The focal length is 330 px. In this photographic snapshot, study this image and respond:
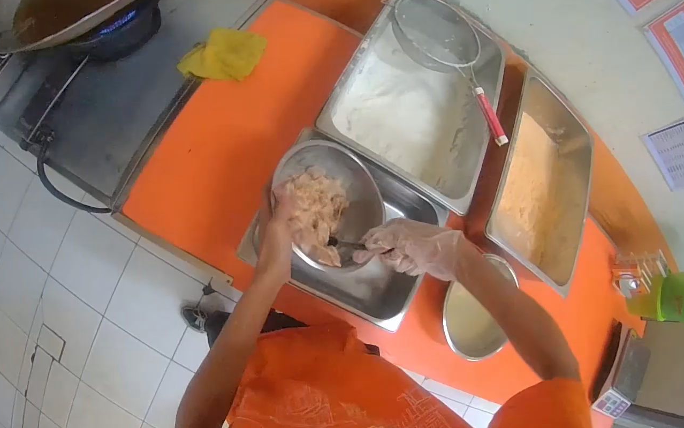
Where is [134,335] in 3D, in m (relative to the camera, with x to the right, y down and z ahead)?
(-0.951, 0.555, 1.223)

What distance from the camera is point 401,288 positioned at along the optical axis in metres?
0.614

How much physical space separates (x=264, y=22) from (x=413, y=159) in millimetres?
496

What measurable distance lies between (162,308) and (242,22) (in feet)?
3.951

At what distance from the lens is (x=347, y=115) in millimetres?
725

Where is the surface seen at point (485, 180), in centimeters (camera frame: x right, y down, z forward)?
(34.7, -8.4, 74.2)

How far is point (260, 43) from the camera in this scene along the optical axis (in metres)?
0.675

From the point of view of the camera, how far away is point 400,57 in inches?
31.57

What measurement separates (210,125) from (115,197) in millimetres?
252

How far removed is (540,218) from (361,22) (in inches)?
30.60

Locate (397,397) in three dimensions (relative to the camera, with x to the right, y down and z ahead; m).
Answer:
(0.073, 0.221, 0.354)

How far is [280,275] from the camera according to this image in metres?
0.402

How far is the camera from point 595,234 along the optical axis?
0.891 metres

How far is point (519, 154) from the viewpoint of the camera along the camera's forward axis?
825 mm

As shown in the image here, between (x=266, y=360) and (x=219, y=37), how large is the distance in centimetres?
69.8

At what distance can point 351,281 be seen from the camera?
67.1 centimetres

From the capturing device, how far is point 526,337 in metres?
0.377
